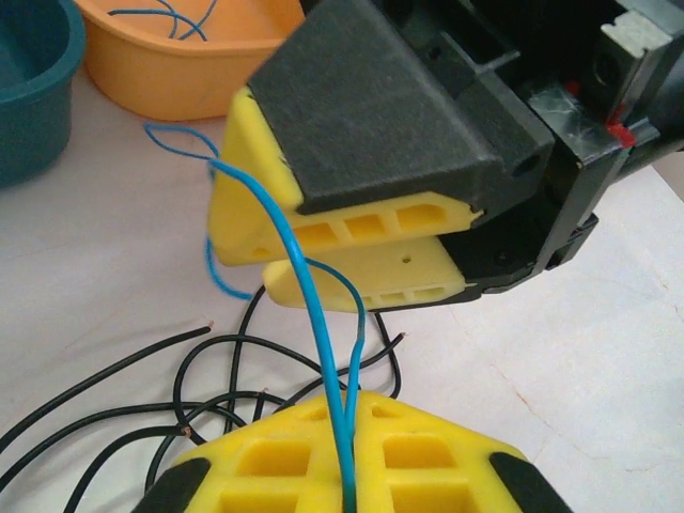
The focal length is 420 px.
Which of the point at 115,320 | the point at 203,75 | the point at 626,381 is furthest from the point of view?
the point at 626,381

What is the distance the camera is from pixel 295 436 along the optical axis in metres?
0.071

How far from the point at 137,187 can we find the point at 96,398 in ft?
0.356

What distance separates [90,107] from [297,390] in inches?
7.61

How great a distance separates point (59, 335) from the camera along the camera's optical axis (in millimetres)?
175

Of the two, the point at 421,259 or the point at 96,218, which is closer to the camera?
the point at 421,259

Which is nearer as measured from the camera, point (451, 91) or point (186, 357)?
point (451, 91)

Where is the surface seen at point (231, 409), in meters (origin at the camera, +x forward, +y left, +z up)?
(0.187, 0.050, -0.069)

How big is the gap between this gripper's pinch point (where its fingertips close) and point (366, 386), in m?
0.133

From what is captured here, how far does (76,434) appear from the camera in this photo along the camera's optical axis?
16.1cm

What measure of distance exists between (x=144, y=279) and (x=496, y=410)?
0.208 metres

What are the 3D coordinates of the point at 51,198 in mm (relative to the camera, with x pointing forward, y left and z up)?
(201, 141, 28)

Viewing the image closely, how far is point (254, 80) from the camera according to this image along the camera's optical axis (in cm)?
8.8

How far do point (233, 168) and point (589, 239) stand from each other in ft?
1.283

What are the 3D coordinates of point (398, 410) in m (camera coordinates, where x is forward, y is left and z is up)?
(0.080, -0.011, -0.029)

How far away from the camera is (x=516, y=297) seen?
0.304 metres

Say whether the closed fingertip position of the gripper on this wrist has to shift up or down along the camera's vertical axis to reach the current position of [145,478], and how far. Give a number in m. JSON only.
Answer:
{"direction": "down", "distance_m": 0.053}

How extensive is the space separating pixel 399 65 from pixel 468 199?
28 mm

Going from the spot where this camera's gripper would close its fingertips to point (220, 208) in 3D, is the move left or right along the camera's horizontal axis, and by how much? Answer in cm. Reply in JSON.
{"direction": "left", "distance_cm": 3.0}

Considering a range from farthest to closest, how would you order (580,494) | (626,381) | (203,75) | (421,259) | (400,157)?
(626,381)
(580,494)
(203,75)
(421,259)
(400,157)

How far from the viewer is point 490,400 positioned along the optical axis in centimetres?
25.0

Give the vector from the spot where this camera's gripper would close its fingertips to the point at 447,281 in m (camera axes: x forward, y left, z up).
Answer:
(0.034, -0.030, 0.027)

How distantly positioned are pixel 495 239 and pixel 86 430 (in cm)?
16.8

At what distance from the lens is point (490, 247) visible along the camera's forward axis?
0.414ft

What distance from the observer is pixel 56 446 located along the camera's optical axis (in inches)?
6.19

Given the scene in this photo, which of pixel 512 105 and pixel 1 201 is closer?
pixel 512 105

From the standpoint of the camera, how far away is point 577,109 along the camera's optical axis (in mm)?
82
